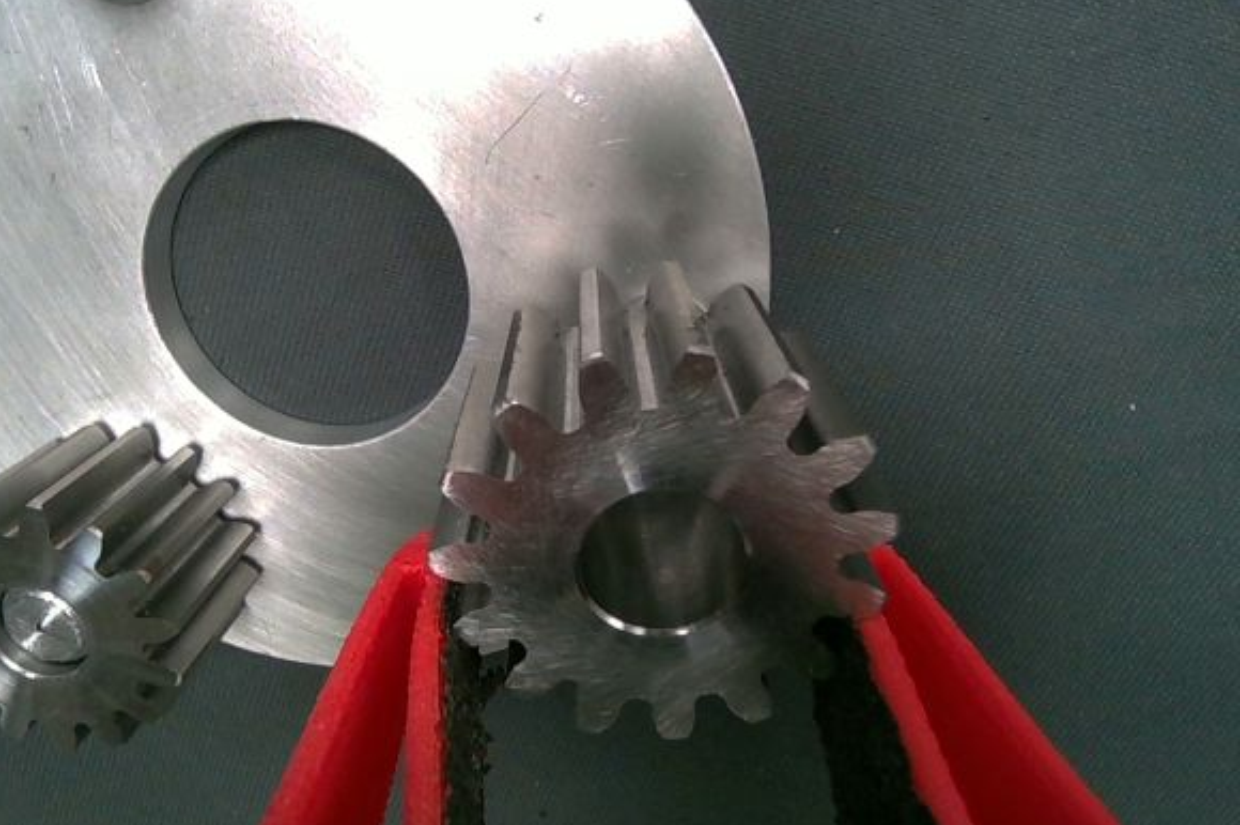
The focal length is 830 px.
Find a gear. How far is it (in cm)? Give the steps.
Location: (663, 552)
Opposite edges: (504, 357), (796, 661)
Apparent size = sqrt((796 - 504)**2 + (661 - 357)**2) = 422 px
Real size ~ 3.9 cm
Depth = focal length * real size / apparent size = 830 * 3.9 / 422 = 7.7 cm
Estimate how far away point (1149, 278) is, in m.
0.12
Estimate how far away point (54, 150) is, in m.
0.12
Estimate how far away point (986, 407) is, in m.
0.13
